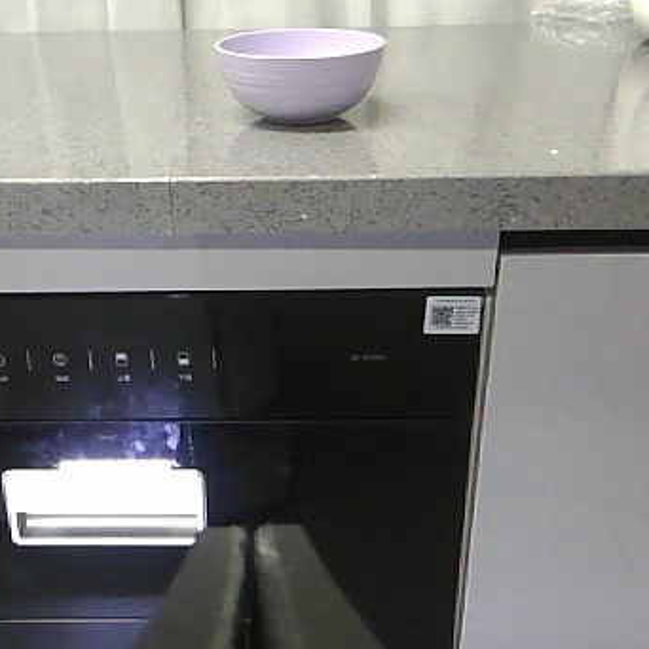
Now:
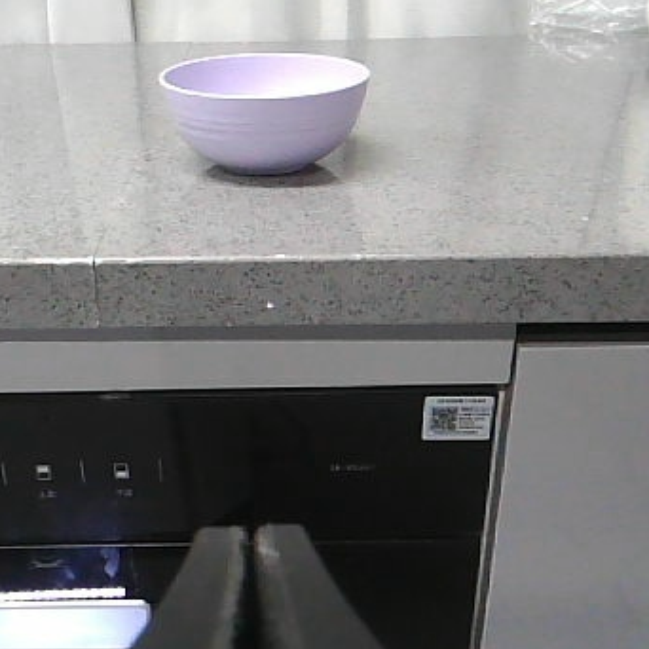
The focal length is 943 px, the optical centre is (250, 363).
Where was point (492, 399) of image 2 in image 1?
[480, 299]
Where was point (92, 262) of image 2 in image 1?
[167, 181]
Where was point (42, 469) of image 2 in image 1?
[120, 356]
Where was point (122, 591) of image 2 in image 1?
[181, 461]
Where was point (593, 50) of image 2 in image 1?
[588, 36]
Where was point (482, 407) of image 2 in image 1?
[473, 305]
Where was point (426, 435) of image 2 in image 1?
[427, 330]
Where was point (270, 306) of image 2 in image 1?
[304, 217]
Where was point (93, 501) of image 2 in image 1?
[160, 385]
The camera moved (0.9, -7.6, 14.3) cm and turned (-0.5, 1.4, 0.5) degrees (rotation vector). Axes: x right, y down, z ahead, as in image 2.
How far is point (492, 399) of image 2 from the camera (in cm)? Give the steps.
In image 1: (480, 299)
Lens distortion: small
Corrected for the turn = (480, 299) rotated by (0.5, -1.4, -0.5) degrees = (455, 289)
Disparity in y = 289 − 399 = -110 px
Pixels from centre = 289 − 363 = -74 px
Depth = (focal length × move down − pixels from centre × move ahead) / disparity = (943 × (-7.6) − (-74) × 14.3) / (-110) = (-7166.8 − (-1058.2)) / (-110) = -6108.6 / (-110) = 55.5 cm
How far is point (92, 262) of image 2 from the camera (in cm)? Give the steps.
In image 1: (167, 181)
Lens distortion: small
Corrected for the turn = (167, 181) rotated by (0.5, -1.4, -0.5) degrees = (142, 173)
Disparity in y = 173 − 262 = -89 px
Pixels from centre = 173 − 363 = -190 px
Depth = (focal length × move down − pixels from centre × move ahead) / disparity = (943 × (-7.6) − (-190) × 14.3) / (-89) = (-7166.8 − (-2717)) / (-89) = -4449.8 / (-89) = 50.0 cm
